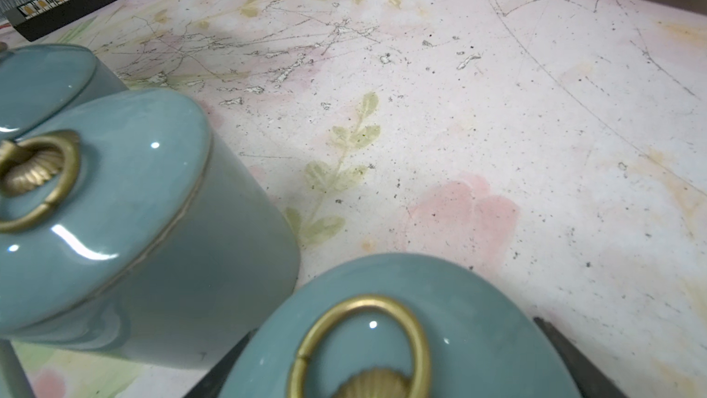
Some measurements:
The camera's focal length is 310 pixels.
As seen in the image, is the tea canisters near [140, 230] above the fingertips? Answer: yes
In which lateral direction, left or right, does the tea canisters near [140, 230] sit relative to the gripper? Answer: left
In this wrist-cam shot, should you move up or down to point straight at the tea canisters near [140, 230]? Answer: up
